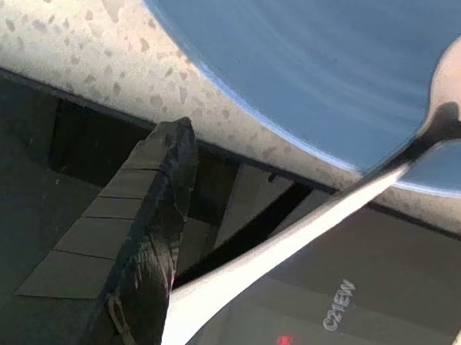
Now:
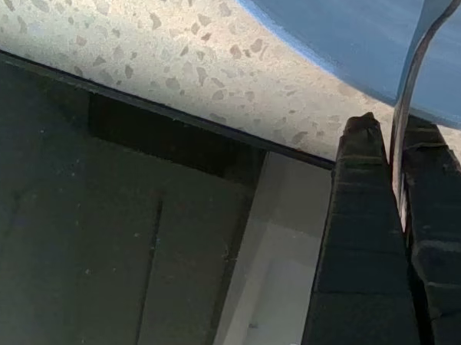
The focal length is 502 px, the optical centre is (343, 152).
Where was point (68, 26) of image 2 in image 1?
[64, 46]
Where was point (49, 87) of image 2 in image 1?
[41, 100]
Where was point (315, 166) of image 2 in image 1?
[284, 179]
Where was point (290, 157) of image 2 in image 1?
[262, 170]
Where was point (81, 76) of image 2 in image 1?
[72, 92]
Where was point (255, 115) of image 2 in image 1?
[230, 131]
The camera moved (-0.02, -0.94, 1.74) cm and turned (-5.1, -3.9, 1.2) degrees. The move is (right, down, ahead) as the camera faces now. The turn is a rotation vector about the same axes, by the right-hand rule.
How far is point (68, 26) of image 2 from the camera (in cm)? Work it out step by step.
In image 1: (64, 46)
Lens distortion: small
Corrected for the turn = (64, 46) rotated by (5.1, 3.9, -1.2) degrees = (99, 8)
Disparity in x = 99 - 68 = 31 px
Pixels from centre = 99 - 343 = -244 px
Depth = (focal length × move right - pixels from centre × move ahead) / disparity = (502 × (-0.02) - (-244) × 1.74) / 31 = (-10.04 - (-424.56)) / 31 = 414.52 / 31 = 13.4 cm
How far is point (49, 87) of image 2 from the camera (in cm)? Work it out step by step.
In image 1: (41, 100)
Lens distortion: small
Corrected for the turn = (41, 100) rotated by (5.1, 3.9, -1.2) degrees = (81, 63)
Disparity in x = 81 - 49 = 32 px
Pixels from centre = 81 - 343 = -262 px
Depth = (focal length × move right - pixels from centre × move ahead) / disparity = (502 × (-0.02) - (-262) × 1.74) / 32 = (-10.04 - (-455.88)) / 32 = 445.84 / 32 = 13.9 cm
